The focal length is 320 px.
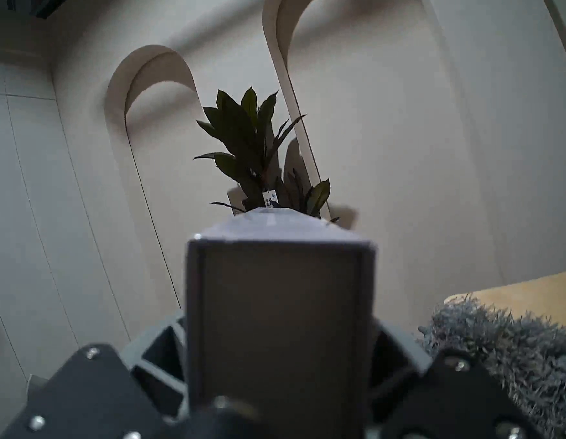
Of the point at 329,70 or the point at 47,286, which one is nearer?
the point at 329,70

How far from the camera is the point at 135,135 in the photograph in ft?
7.19

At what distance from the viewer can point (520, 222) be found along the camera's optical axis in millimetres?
1307

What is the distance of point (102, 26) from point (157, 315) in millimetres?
2062

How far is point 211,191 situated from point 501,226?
1613 millimetres

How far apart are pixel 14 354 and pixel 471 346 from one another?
7.282 ft

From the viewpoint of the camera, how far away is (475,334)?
266 mm

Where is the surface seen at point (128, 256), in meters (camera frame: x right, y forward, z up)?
(-1.090, 2.155, -0.264)

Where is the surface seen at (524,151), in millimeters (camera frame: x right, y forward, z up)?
(1051, 1253, 290)

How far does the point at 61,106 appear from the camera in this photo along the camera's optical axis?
215.8cm

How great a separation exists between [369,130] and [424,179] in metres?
0.38

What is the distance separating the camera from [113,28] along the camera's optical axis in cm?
189.1

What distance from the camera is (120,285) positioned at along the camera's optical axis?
7.332 feet

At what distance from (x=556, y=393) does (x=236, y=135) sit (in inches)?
53.66

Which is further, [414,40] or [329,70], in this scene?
[329,70]

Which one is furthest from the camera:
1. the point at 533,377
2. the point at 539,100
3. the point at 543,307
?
the point at 539,100

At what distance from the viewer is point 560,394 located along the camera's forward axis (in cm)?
17.9

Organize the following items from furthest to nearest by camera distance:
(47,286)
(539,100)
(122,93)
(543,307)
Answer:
(122,93)
(47,286)
(539,100)
(543,307)

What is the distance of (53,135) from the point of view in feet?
6.79

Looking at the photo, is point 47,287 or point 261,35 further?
point 47,287

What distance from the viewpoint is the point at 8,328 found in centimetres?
154.2

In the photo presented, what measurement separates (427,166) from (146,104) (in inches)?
73.42

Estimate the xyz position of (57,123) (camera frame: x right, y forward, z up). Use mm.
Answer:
(-1680, 2114, 706)
